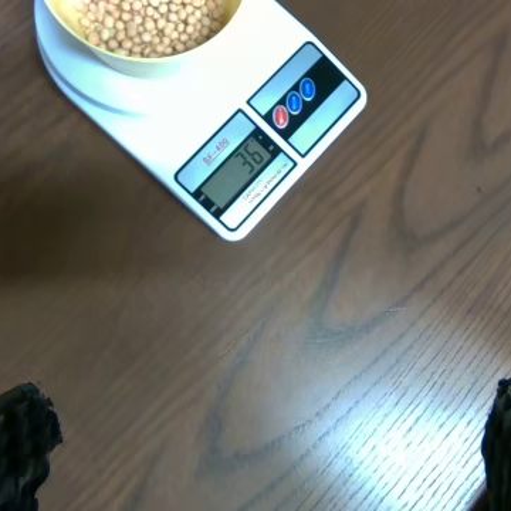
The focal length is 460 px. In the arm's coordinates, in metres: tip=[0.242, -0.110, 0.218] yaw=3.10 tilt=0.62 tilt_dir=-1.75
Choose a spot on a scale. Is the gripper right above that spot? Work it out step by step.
Scale: pixel (229, 125)
Going straight down, the gripper lands at: (240, 357)
Error right in the image ~ -0.013 m
Error up in the image ~ 0.157 m
Image right, in the arm's axes = (cos(yaw), sin(yaw)) = (cos(3.10), sin(3.10)) = (-0.999, 0.042)
Image up, in the arm's axes = (-sin(yaw), cos(yaw)) = (-0.042, -0.999)
Move = error right * image right + error up * image up = -0.013 * (-0.999, 0.042) + 0.157 * (-0.042, -0.999) = (0.006, -0.157) m
Goal = tip + move = (0.242, -0.110) + (0.006, -0.157) = (0.248, -0.267) m
Length of the move = sqrt(0.006**2 + (-0.157)**2) = 0.157 m
Lined up (within 0.02 m)? 0.157 >= 0.02, so no
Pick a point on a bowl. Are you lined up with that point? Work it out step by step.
Bowl: pixel (136, 66)
Going straight down, the gripper lands at: (240, 357)
Error right in the image ~ -0.066 m
Error up in the image ~ 0.168 m
Image right, in the arm's axes = (cos(yaw), sin(yaw)) = (cos(3.10), sin(3.10)) = (-0.999, 0.042)
Image up, in the arm's axes = (-sin(yaw), cos(yaw)) = (-0.042, -0.999)
Move = error right * image right + error up * image up = -0.066 * (-0.999, 0.042) + 0.168 * (-0.042, -0.999) = (0.059, -0.171) m
Goal = tip + move = (0.242, -0.110) + (0.059, -0.171) = (0.301, -0.281) m
Length of the move = sqrt(0.059**2 + (-0.171)**2) = 0.181 m
Lined up (within 0.02 m)? 0.181 >= 0.02, so no
